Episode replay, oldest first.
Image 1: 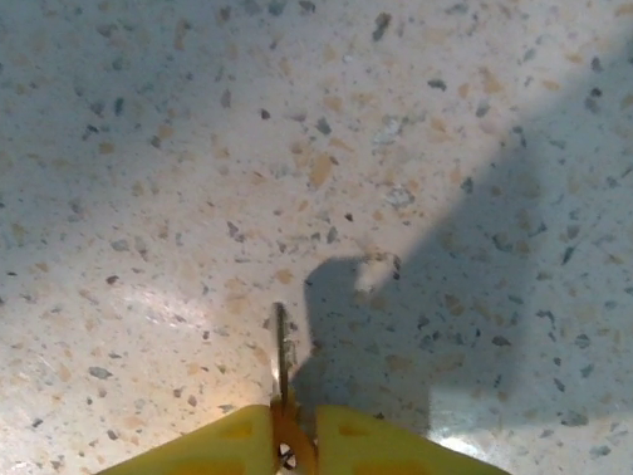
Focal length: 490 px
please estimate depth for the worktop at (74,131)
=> 8.6 centimetres
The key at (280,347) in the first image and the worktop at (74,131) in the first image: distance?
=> 5.4 centimetres
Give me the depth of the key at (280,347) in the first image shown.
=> 9.2 centimetres
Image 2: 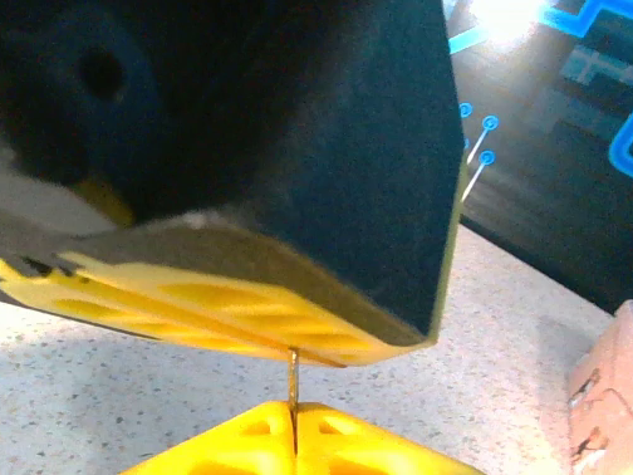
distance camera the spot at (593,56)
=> 55.7 centimetres
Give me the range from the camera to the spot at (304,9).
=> 4.8 centimetres
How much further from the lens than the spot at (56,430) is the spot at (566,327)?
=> 28.3 centimetres
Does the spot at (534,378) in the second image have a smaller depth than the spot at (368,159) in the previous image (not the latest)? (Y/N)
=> N
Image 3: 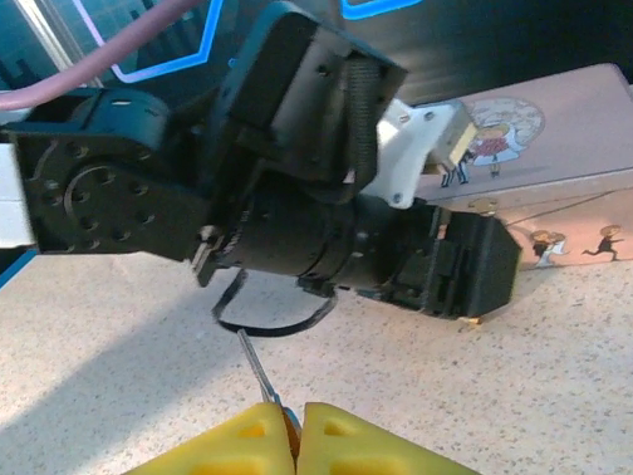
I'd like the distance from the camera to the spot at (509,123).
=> 44.1 centimetres
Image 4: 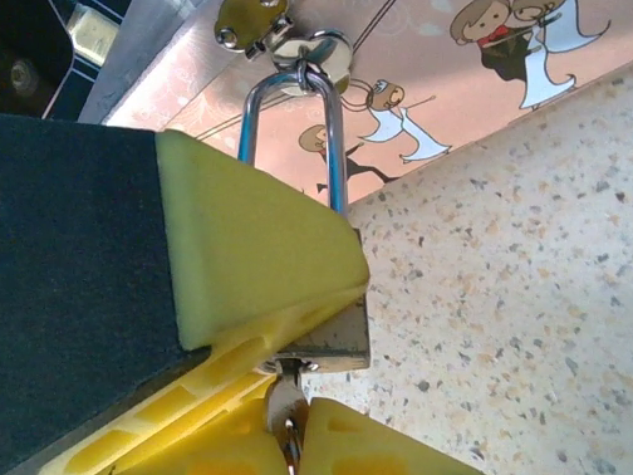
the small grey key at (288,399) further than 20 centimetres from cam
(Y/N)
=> N
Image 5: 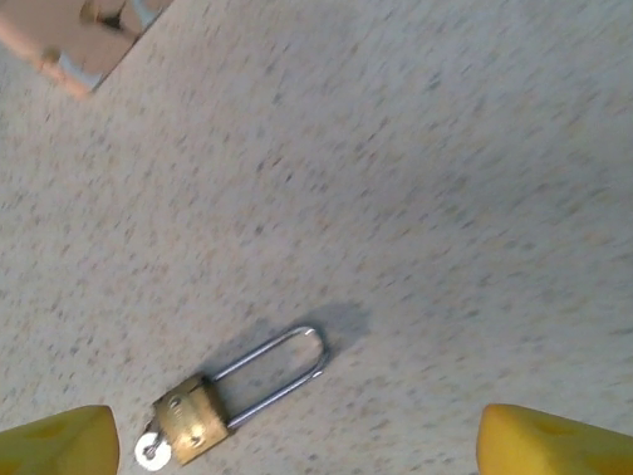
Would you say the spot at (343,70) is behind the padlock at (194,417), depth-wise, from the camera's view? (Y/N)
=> Y
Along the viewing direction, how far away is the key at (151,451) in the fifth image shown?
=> 21.1 centimetres
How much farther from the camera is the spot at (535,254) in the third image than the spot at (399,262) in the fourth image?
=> 23.0 centimetres
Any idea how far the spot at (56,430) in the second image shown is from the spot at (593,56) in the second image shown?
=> 61.6 centimetres
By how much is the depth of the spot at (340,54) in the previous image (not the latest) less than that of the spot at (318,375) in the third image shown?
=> 27.6 centimetres
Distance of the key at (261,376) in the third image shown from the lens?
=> 41.5 centimetres
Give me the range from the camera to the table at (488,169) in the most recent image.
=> 20.9 centimetres
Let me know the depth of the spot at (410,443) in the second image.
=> 7.4 centimetres
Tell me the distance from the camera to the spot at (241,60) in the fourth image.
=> 13.3 centimetres
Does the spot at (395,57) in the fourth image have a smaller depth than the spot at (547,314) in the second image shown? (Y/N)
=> Y
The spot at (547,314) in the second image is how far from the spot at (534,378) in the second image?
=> 12.5 centimetres
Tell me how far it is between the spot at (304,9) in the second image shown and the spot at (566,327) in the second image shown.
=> 55.1 centimetres
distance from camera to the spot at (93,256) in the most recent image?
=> 24.6 centimetres
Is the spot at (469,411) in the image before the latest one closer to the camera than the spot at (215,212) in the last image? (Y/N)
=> Y
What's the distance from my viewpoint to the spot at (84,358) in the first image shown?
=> 9.5 centimetres
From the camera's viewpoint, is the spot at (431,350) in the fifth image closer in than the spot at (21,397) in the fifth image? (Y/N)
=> Y
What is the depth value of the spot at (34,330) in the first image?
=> 9.4 centimetres
